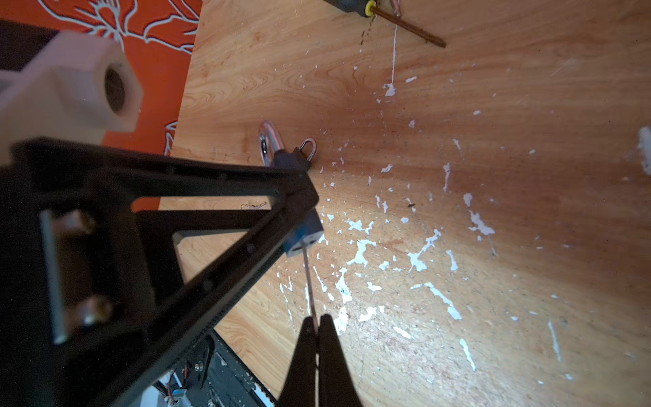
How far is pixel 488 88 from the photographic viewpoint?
18.3 cm

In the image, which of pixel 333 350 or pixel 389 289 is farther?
pixel 389 289

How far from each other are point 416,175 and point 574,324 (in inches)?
5.21

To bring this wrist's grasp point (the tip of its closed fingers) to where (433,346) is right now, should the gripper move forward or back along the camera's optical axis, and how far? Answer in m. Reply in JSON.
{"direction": "forward", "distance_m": 0.087}

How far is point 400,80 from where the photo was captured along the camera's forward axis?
229mm

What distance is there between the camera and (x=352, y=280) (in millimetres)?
231

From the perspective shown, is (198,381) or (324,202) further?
(198,381)

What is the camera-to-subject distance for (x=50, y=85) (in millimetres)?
89

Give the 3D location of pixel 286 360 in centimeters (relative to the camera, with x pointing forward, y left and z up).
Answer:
(26.8, 3.7, -18.0)

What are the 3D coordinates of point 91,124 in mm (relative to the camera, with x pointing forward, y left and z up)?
(104, 104, 31)

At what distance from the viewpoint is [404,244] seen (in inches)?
8.08

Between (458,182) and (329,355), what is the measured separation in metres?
0.170

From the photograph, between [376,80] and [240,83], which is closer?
[376,80]

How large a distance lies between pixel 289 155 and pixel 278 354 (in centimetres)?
26.7

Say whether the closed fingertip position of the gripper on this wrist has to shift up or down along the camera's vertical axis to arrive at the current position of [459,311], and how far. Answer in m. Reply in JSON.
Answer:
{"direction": "down", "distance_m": 0.032}

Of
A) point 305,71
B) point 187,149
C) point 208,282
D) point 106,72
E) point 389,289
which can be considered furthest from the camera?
point 187,149

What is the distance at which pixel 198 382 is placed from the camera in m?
0.362

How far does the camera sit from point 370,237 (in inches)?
8.88

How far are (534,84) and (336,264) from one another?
0.215 m

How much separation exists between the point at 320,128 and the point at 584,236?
0.786 feet

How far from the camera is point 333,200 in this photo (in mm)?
259

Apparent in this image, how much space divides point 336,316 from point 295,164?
19.5 cm

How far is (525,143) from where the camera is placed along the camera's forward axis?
0.539 ft

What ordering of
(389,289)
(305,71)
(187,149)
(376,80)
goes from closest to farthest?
(389,289), (376,80), (305,71), (187,149)

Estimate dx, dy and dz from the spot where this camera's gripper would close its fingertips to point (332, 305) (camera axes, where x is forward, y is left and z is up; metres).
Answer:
(0.147, -0.016, -0.057)

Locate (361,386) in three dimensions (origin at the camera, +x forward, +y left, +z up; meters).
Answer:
(0.211, -0.040, -0.165)

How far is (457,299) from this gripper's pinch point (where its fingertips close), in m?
0.138
